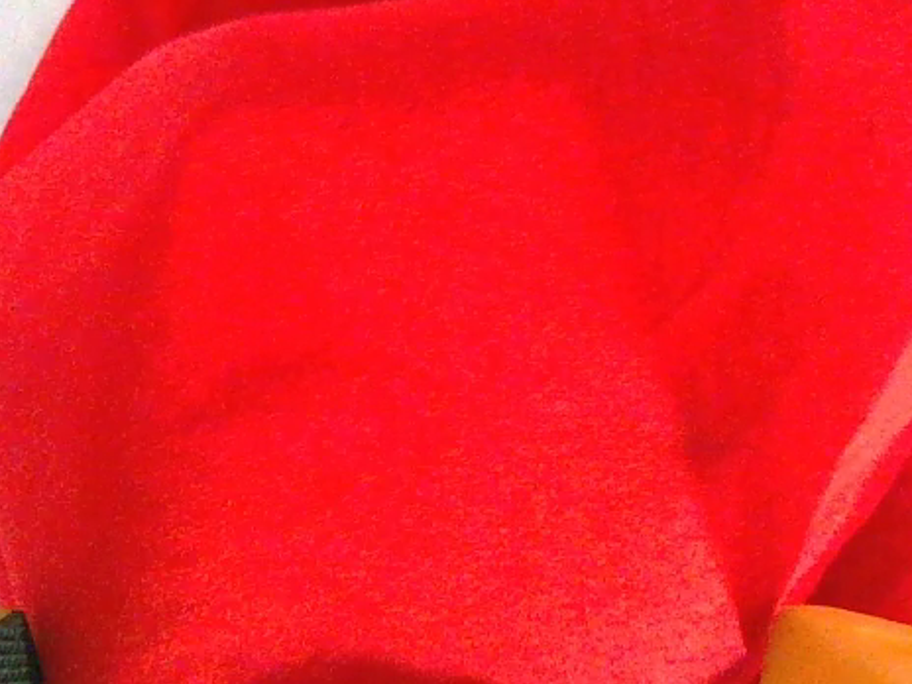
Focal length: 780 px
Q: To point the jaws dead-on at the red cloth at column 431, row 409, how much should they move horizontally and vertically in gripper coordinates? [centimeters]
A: 0.4 cm to the right and 2.7 cm up
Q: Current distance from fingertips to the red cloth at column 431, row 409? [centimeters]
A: around 2.9 cm
